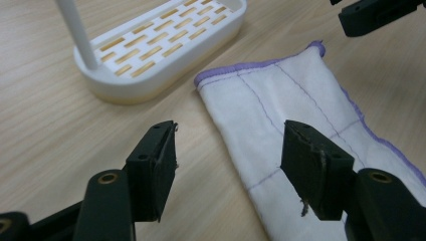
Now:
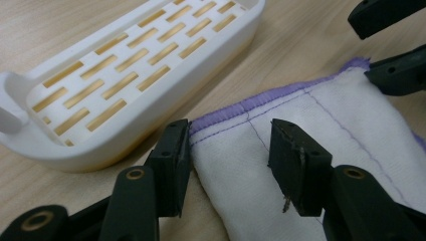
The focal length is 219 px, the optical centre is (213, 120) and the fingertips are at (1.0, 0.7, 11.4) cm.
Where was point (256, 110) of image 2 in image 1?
[243, 71]
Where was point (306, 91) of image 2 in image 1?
[276, 64]
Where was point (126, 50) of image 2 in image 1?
[153, 32]
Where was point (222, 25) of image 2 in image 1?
[217, 21]
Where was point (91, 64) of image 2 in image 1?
[130, 39]
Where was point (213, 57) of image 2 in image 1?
[212, 39]
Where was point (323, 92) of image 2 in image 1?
[288, 66]
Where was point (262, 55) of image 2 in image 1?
[245, 43]
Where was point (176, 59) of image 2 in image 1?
[186, 40]
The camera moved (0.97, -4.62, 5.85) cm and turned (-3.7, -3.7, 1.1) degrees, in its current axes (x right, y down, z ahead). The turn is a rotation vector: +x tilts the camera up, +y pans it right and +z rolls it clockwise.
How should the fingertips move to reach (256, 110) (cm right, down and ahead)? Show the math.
Same point in image 1: (243, 71)
Lens distortion: small
Without the rotation = (243, 71) rotated by (3.7, 3.7, -1.1) degrees = (257, 55)
Disparity in y = 55 − 110 = -55 px
Pixels from centre = 55 − 120 = -65 px
Depth = (focal length × move down − pixels from centre × move ahead) / disparity = (219 × (-4.62) − (-65) × 5.85) / (-55) = (-1011.78 − (-380.25)) / (-55) = -631.53 / (-55) = 11.5 cm
Right of the camera = (x − centre x) × depth / focal length = (256 − 213) × 11.5 / 219 = 2.3 cm
Down from the camera = (y − centre y) × depth / focal length = (110 − 120) × 11.5 / 219 = -0.5 cm
From the fingertips = (right, down, depth) − fingertips = (2.3, -0.5, 11.5) − (1.0, 0.7, 11.4) = (1.3, -1.2, 0.1) cm
Is that point where the fingertips would close? maybe
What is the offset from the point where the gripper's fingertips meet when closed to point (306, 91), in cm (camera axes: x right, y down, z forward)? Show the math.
Same point in image 1: (276, 64)
Lens distortion: small
Without the rotation = (276, 64) rotated by (3.7, 3.7, -1.1) degrees = (292, 46)
Disparity in y = 46 − 91 = -45 px
Pixels from centre = 46 − 120 = -74 px
Depth = (focal length × move down − pixels from centre × move ahead) / disparity = (219 × (-4.62) − (-74) × 5.85) / (-45) = (-1011.78 − (-432.9)) / (-45) = -578.88 / (-45) = 12.9 cm
Right of the camera = (x − centre x) × depth / focal length = (306 − 213) × 12.9 / 219 = 5.5 cm
Down from the camera = (y − centre y) × depth / focal length = (91 − 120) × 12.9 / 219 = -1.7 cm
From the fingertips = (right, down, depth) − fingertips = (5.5, -1.7, 12.9) − (1.0, 0.7, 11.4) = (4.5, -2.4, 1.5) cm
Is that point where the fingertips would close? no
